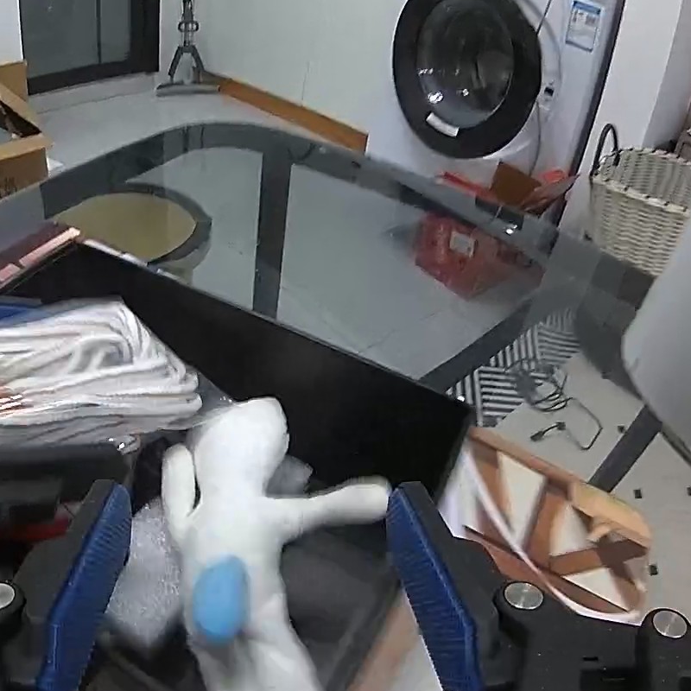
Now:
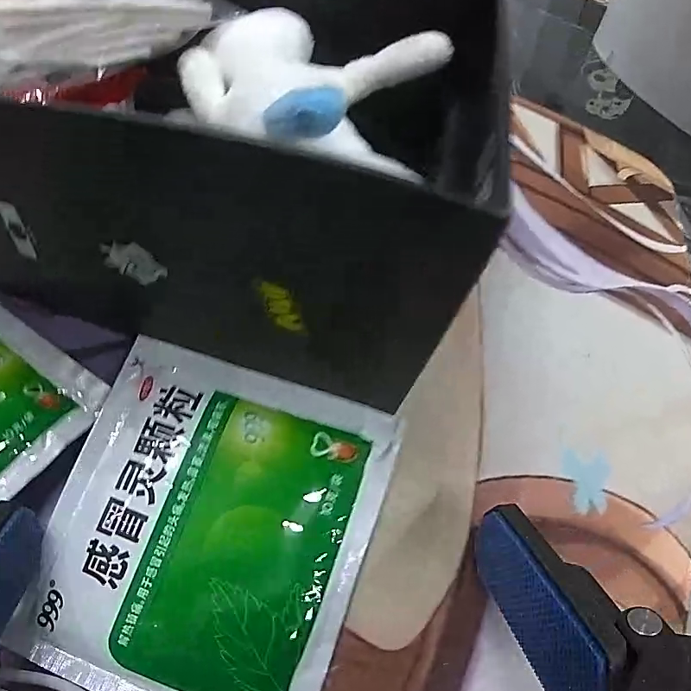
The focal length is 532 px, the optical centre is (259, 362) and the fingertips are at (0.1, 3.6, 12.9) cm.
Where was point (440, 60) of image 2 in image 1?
[377, 514]
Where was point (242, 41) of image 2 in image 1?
[219, 449]
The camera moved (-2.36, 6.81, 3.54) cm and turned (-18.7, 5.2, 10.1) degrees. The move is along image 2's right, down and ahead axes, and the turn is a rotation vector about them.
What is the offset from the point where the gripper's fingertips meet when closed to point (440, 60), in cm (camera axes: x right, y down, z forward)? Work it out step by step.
In image 1: (377, 514)
Lens distortion: too large to triangulate
Depth by eye ≈ 11.5 cm
Right of the camera ≈ 4.7 cm
Down from the camera ≈ -7.8 cm
From the fingertips = (right, down, depth) − fingertips = (4.7, -7.8, 11.5) − (0.1, 3.6, 12.9) = (4.6, -11.4, -1.4) cm
Between the fingers? no
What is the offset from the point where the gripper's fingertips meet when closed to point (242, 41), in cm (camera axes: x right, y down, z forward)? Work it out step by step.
In image 1: (219, 449)
Lens distortion: too large to triangulate
Depth by eye ≈ 13.3 cm
Right of the camera ≈ -0.5 cm
Down from the camera ≈ -9.3 cm
From the fingertips = (right, down, depth) − fingertips = (-0.5, -9.3, 13.3) − (0.1, 3.6, 12.9) = (-0.6, -12.9, 0.4) cm
Between the fingers? no
